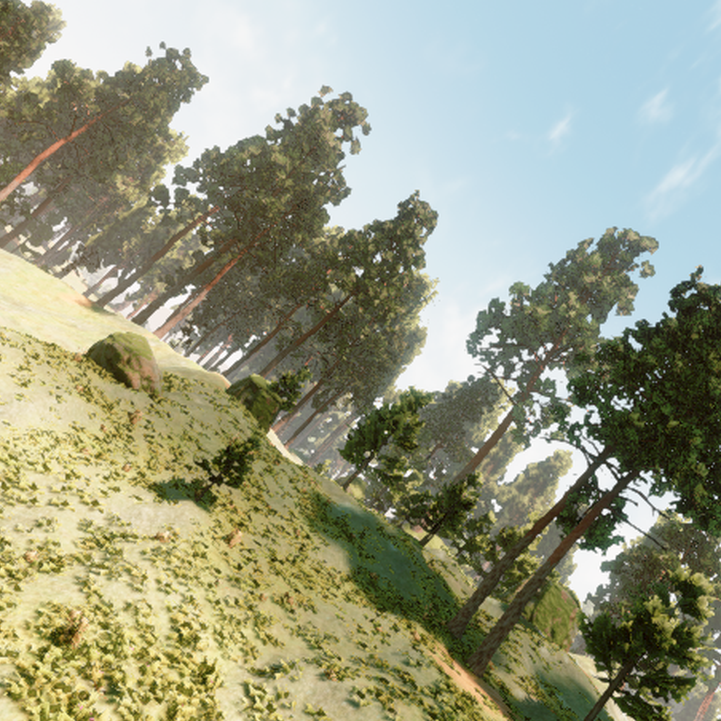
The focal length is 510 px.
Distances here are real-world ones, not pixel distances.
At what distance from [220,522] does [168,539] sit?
2.94 meters

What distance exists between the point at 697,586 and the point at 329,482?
21.1 metres

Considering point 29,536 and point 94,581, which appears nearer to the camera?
point 94,581

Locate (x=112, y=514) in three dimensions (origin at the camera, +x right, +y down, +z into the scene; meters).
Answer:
(-8.96, 5.60, 18.51)

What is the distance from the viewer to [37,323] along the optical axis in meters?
43.0

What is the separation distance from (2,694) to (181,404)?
22.2 meters

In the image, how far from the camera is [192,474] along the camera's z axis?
24993mm

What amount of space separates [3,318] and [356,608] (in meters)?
35.3

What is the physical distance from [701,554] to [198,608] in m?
58.3

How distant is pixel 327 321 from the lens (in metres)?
59.7

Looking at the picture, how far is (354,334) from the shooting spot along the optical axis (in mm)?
60818

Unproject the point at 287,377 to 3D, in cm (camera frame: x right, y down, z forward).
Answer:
(-593, 144, 4212)

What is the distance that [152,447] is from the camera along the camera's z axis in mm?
24862

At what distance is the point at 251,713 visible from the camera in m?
12.6

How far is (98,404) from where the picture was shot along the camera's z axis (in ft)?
79.7

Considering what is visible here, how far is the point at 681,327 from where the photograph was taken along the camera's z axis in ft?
89.7

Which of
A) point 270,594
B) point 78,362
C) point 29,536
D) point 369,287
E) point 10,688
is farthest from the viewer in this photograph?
point 369,287

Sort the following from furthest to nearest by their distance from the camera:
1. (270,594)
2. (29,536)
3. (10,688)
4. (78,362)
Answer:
(78,362), (270,594), (29,536), (10,688)

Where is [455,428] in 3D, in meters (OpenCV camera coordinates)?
(14.71, 10.55, 78.07)

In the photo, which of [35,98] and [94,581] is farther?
[35,98]

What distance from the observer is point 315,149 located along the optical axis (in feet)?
225

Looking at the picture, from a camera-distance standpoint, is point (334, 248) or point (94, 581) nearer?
point (94, 581)

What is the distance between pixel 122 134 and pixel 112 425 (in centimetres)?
5568
